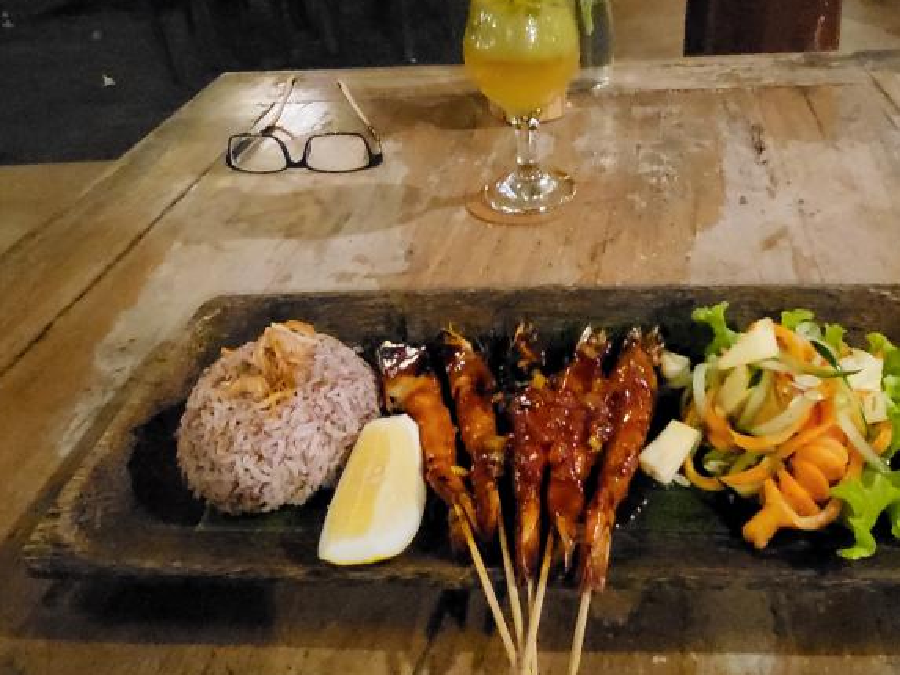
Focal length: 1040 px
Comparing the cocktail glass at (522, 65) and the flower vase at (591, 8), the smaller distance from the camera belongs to the cocktail glass.
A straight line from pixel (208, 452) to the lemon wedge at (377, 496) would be 3.0 inches long.
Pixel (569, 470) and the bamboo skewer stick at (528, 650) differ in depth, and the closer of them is the bamboo skewer stick at (528, 650).
